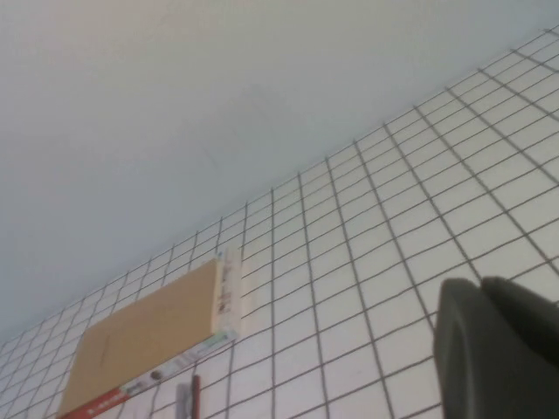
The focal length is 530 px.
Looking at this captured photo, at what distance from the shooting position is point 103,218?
2.739 ft

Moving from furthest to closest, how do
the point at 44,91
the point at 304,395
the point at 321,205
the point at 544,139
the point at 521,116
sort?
1. the point at 44,91
2. the point at 321,205
3. the point at 521,116
4. the point at 544,139
5. the point at 304,395

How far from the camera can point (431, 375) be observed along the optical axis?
0.362m

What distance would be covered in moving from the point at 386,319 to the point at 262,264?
227 mm

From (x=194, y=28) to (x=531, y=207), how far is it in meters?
0.454

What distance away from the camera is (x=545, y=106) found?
21.52 inches

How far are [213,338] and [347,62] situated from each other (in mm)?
401

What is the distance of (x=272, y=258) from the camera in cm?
62.6

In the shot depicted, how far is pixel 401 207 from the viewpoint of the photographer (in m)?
0.553

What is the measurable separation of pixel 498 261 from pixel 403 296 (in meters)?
0.079

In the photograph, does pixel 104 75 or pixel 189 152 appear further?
pixel 189 152

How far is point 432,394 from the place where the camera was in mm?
350

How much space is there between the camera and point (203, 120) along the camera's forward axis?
74.1cm

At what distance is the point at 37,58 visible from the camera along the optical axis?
68.8 centimetres

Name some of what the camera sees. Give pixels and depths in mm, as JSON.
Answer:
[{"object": "grid table", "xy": [393, 263], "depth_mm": 484}, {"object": "brown notebook", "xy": [144, 341], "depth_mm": 594}]

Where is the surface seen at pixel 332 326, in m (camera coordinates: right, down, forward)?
(0.052, 0.097, 0.463)

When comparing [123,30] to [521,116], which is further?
[123,30]

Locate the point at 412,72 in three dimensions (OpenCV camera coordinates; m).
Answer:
(0.188, -0.193, 0.713)
